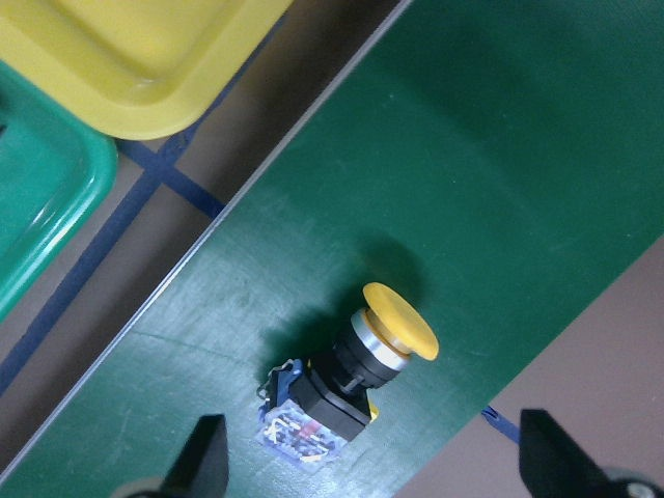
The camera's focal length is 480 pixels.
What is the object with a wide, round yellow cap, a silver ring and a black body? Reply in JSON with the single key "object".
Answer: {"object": "push-button switch"}
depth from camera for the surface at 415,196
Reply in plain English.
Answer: The estimated depth of the surface at 415,196 from the camera is 7.5 inches.
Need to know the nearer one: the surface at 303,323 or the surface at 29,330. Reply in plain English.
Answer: Depth-wise, of the surface at 303,323 and the surface at 29,330, the nearer is the surface at 303,323.
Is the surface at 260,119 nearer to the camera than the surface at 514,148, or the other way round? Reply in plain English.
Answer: Of the surface at 260,119 and the surface at 514,148, the one nearer the lens is the surface at 514,148.
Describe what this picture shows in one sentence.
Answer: A push-button switch with a yellow cap lies on a green surface, with parts of a yellow tray and a green tray in the upper left and dark gripper fingers at the bottom edge.
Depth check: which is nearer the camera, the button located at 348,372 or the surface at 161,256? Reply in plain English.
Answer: Between the surface at 161,256 and the button located at 348,372, the nearer to the camera turns out to be the button located at 348,372.
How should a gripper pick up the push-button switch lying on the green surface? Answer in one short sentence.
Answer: Grip it firmly across the sides of its black body, without pressing on the cap.
